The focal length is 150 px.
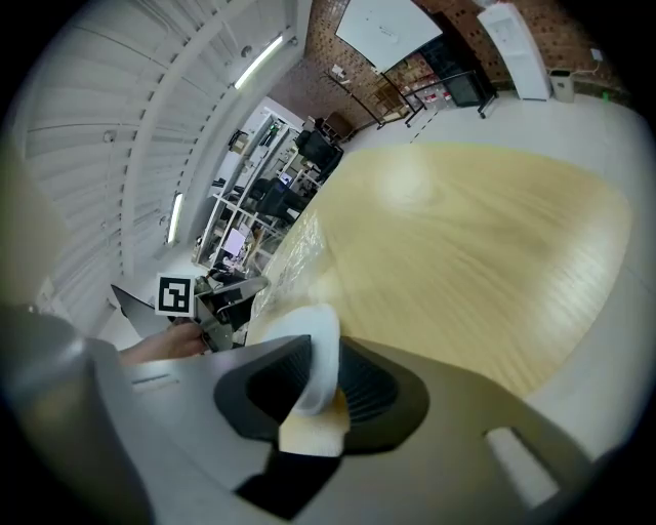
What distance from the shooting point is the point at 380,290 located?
0.137m

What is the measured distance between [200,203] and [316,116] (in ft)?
16.751

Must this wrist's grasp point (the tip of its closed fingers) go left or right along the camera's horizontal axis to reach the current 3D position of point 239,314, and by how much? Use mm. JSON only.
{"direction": "left", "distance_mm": 155}

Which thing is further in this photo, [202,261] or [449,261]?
[202,261]

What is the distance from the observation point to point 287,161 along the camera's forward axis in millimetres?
2667

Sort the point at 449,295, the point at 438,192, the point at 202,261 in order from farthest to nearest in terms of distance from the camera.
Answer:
the point at 202,261
the point at 438,192
the point at 449,295

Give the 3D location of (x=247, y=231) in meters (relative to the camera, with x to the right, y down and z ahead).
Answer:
(-1.433, -0.503, 2.608)

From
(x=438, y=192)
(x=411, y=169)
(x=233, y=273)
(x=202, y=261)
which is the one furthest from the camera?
(x=202, y=261)

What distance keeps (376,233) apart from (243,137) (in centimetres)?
335.0

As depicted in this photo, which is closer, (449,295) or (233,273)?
(449,295)

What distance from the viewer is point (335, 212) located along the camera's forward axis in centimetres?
30.9

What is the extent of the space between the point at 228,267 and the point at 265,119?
2.660m

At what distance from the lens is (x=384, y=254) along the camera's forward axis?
154 mm

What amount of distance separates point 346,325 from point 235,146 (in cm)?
342.8

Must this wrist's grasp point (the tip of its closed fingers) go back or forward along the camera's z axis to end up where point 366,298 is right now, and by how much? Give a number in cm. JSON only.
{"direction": "forward", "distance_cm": 3.9}

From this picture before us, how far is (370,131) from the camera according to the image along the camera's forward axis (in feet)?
9.854

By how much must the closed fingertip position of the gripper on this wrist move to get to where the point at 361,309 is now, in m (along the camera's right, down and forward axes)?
(0.041, -0.004, 0.038)

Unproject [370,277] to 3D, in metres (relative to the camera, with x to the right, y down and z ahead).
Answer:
(0.045, 0.019, 0.155)

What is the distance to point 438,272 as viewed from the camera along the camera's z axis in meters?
0.100

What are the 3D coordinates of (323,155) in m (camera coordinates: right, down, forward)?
(-0.057, -1.816, 2.419)

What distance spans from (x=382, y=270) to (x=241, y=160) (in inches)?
132.25

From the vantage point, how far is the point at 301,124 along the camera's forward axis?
18.107 feet

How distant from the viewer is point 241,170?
9.067 ft

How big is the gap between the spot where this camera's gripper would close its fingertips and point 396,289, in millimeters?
73

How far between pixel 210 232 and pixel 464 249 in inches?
163.86

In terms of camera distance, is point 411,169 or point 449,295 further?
point 411,169

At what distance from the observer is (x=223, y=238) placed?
9.960 ft
